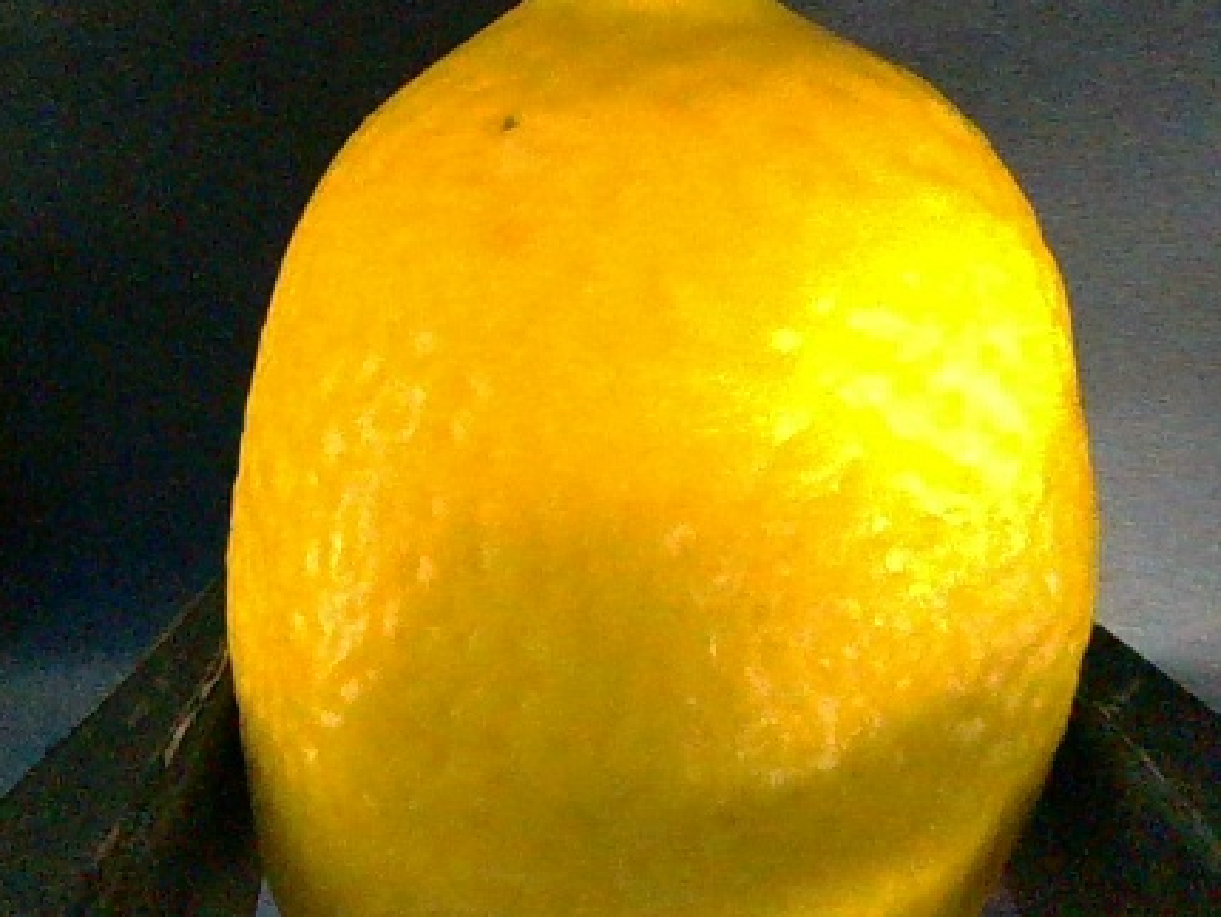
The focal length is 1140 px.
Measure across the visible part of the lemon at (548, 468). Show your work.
True size ≈ 5.4 cm
Edge pixels: (239, 468), (1091, 468)
Apparent size = 1091 − 239 = 852 px
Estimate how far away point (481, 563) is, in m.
0.062
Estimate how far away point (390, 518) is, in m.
0.063
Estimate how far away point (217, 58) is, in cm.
12.1
